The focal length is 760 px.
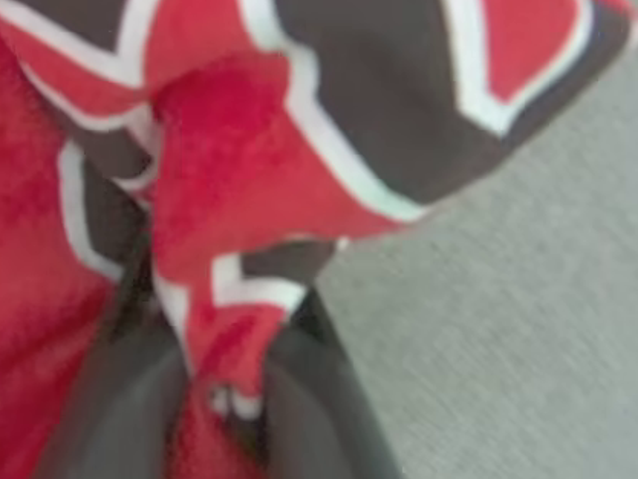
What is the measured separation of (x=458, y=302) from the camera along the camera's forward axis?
204mm

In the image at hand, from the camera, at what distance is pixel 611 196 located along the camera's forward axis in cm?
23.1

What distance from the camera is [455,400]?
212 mm

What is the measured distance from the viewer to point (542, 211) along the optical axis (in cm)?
21.4

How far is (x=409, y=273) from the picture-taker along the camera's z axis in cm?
19.1

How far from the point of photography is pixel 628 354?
25.3 cm
